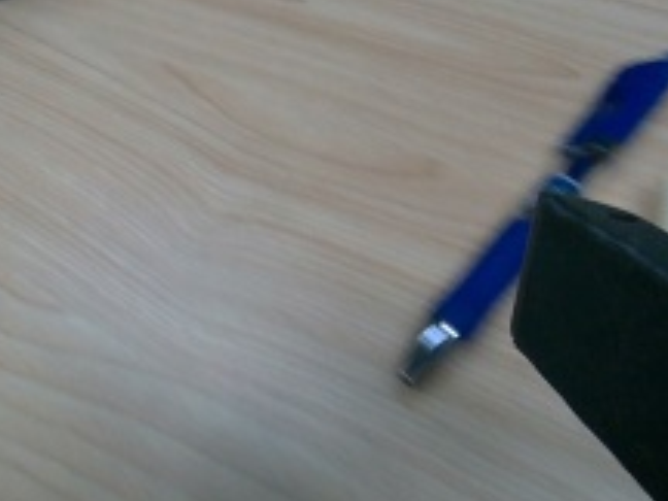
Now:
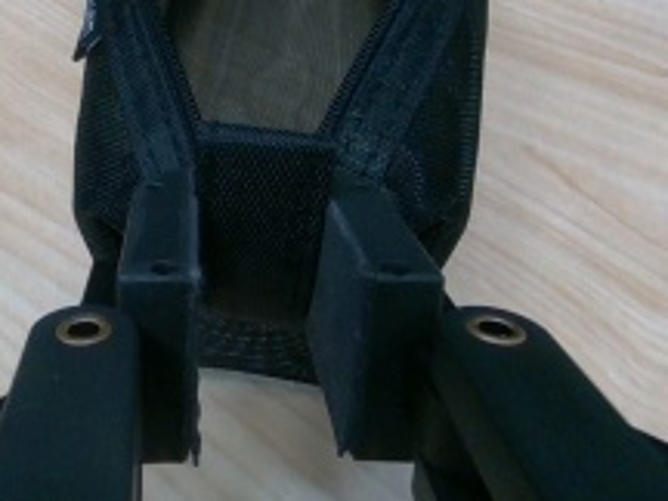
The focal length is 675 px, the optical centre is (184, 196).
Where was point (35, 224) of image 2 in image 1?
out of view
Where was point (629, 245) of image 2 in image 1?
[224, 130]
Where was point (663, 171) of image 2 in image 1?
[267, 72]
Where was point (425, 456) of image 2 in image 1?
on the gripper
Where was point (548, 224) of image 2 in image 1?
[166, 121]
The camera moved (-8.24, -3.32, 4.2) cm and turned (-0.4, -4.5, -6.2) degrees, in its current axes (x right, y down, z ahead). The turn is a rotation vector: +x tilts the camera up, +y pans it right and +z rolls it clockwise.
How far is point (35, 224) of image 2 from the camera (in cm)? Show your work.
Match in image 1: out of view, so can't triangulate
Estimated depth ≈ 18.8 cm
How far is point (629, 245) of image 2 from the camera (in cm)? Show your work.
Match in image 1: (224, 130)
Lens distortion: small
Without the rotation = (224, 130) rotated by (0.4, 4.5, 6.2) degrees = (285, 132)
Parallax in x = 285 - 629 = -344 px
Pixels from centre = 285 - 184 = 101 px
Depth = (focal length * move right - pixels from centre * move ahead) / parallax = (675 * (-8.24) - 101 * 4.2) / (-344) = (-5562 - 424.2) / (-344) = -5986.2 / (-344) = 17.4 cm
